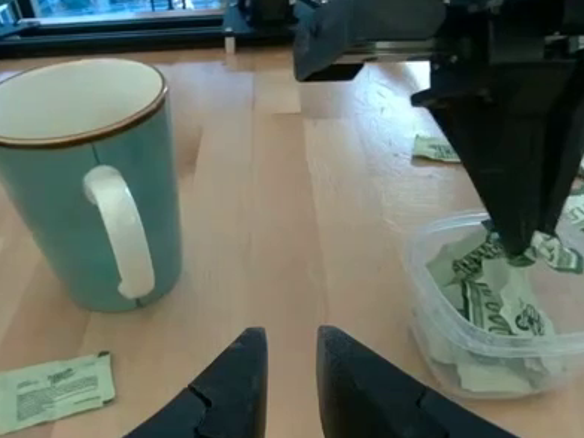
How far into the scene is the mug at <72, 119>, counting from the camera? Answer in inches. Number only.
9.3
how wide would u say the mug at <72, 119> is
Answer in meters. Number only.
0.082
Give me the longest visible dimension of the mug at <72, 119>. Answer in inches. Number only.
5.4
